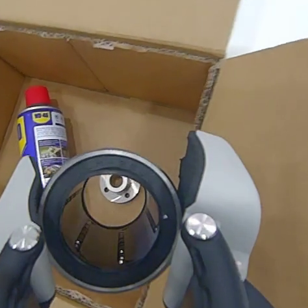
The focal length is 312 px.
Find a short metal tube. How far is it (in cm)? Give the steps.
Position in the image: (105, 275)
Edge pixels: (92, 151), (131, 290)
Size in pixels = √((131 - 92)² + (290 - 151)²) = 144 px
Physical size ≈ 5.0 cm
Distance = focal length × physical size / size in pixels = 312 × 5.0 / 144 = 10.8 cm
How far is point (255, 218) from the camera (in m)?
0.089
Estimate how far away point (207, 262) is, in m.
0.077
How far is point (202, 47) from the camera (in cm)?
25.9
